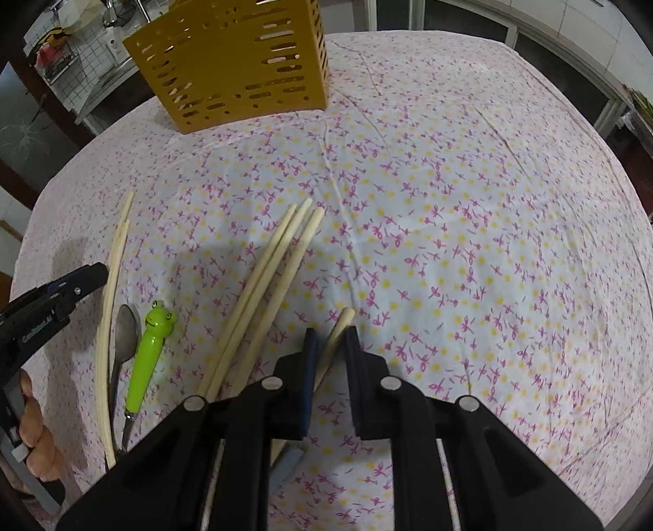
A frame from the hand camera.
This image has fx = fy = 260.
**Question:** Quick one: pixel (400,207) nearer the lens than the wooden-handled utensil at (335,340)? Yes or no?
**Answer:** no

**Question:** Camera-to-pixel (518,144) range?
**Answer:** 0.152 m

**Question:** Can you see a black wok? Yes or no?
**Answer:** no

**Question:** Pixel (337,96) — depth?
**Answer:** 0.194 m

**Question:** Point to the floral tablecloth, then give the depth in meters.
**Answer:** (454,202), 0.141 m

